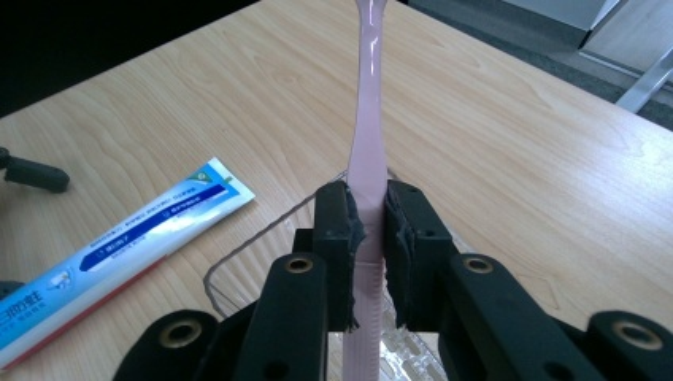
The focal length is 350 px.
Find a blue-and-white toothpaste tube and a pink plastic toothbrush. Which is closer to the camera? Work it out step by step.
Blue-and-white toothpaste tube: pixel (54, 300), depth ≈ 21.4 cm
Pink plastic toothbrush: pixel (365, 281), depth ≈ 9.7 cm
Comparison: 9.7 < 21.4
Answer: pink plastic toothbrush
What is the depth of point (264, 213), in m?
0.277
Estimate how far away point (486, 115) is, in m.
0.326
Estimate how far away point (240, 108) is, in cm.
34.8
